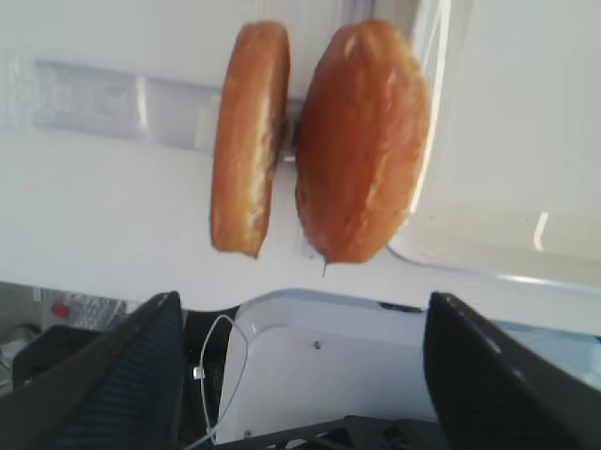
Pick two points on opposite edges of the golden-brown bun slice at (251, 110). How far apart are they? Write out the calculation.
Actual span ~ 8.4 cm
Edges: (233, 251), (264, 21)
Span in the image = sqrt((264 - 233)**2 + (251 - 21)**2) = 232 px
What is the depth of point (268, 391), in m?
0.55
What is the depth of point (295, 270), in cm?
27.1
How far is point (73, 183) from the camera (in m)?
0.26
